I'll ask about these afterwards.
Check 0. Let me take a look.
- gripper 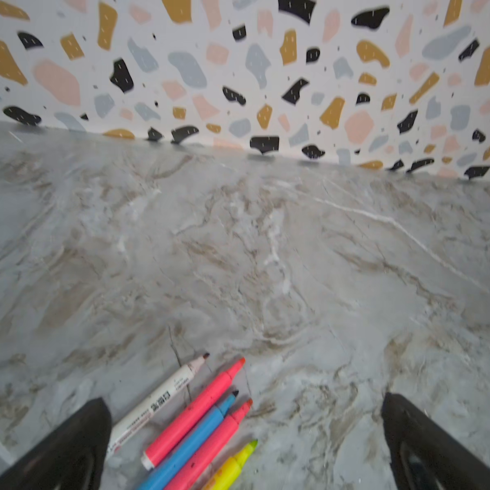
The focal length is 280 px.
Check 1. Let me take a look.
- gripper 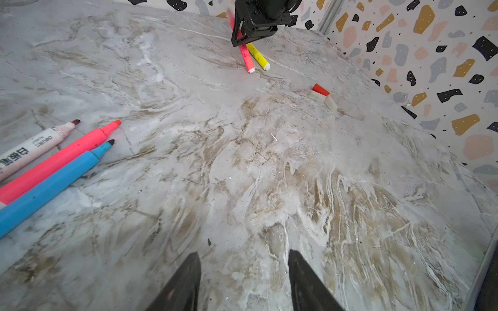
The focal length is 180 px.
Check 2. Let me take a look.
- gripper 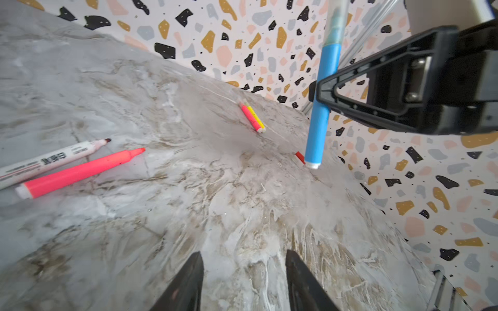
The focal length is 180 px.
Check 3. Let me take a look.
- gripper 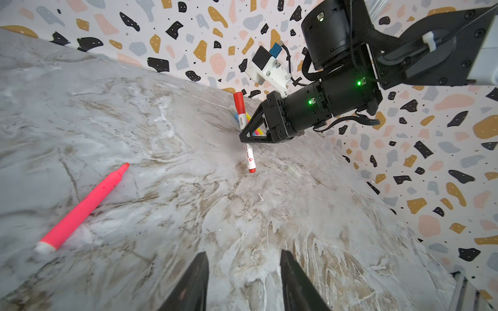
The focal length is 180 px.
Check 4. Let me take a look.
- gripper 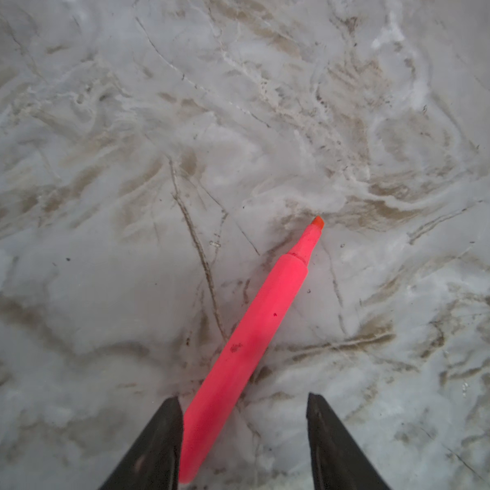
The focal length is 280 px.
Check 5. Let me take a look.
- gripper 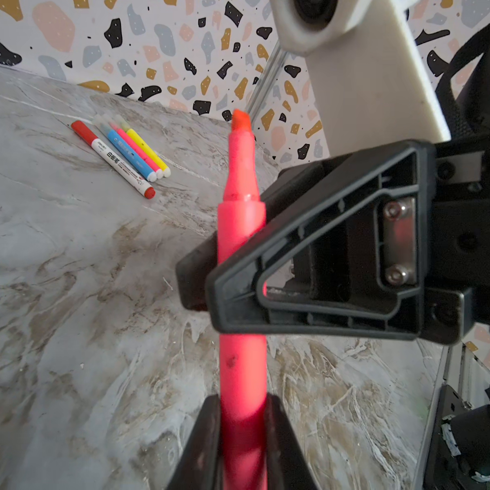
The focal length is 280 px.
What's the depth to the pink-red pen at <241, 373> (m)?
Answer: 0.085 meters
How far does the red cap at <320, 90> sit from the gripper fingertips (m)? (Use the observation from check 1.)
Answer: 0.412 meters
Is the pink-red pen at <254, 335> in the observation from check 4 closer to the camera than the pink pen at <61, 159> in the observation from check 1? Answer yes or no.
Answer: Yes
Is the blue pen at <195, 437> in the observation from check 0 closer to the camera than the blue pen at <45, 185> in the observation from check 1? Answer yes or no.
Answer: No
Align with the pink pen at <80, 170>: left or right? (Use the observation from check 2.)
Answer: Left
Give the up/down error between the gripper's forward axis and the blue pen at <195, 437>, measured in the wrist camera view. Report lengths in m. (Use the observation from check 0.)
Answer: 0.157 meters down
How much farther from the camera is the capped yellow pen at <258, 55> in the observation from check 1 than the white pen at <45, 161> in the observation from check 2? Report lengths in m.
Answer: 0.222 meters
